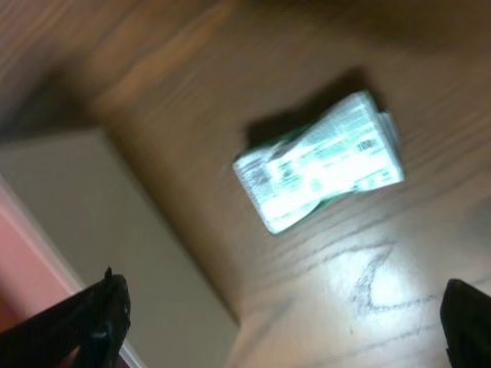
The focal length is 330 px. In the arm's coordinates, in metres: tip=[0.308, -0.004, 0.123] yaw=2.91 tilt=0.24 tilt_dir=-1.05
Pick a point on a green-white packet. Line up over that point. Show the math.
Green-white packet: pixel (339, 162)
Spot straight below the gripper: (314, 198)
Error right in the image: about 0.013 m
Error up in the image: about 0.023 m
Image right, in the arm's axes = (cos(yaw), sin(yaw)) = (cos(2.91), sin(2.91)) = (-0.973, 0.230)
Image up, in the arm's axes = (-sin(yaw), cos(yaw)) = (-0.230, -0.973)
Move = error right * image right + error up * image up = 0.013 * (-0.973, 0.230) + 0.023 * (-0.230, -0.973) = (-0.018, -0.019) m
Goal = tip + move = (0.308, -0.004) + (-0.018, -0.019) = (0.290, -0.023) m
Distance to move = sqrt((-0.018)^2 + (-0.019)^2) = 0.026 m
Lined up before the move (within 0.02 m)? 0.026 >= 0.02, so no
